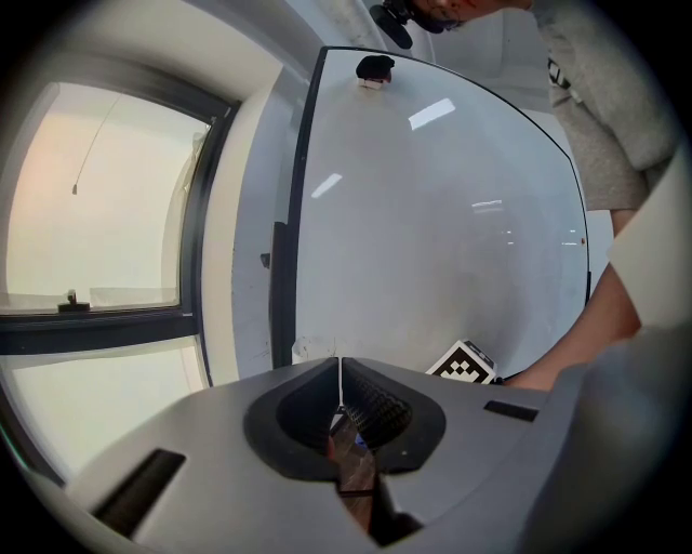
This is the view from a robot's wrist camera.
In camera coordinates, the point at [375, 288] has a depth of 0.251 m.
The picture puts the point at [467, 377] at a depth of 0.149 m.
Relative to the camera, the point at [273, 159] sits at a depth of 0.343 m.
In camera coordinates, the point at [270, 330] has a depth of 0.225 m.
The point at [438, 223] lies at roughly 0.248 m from the camera.
The point at [296, 143] appears at a camera distance of 0.222 m.
The distance between the lens and the point at [362, 313] is 0.253 m.
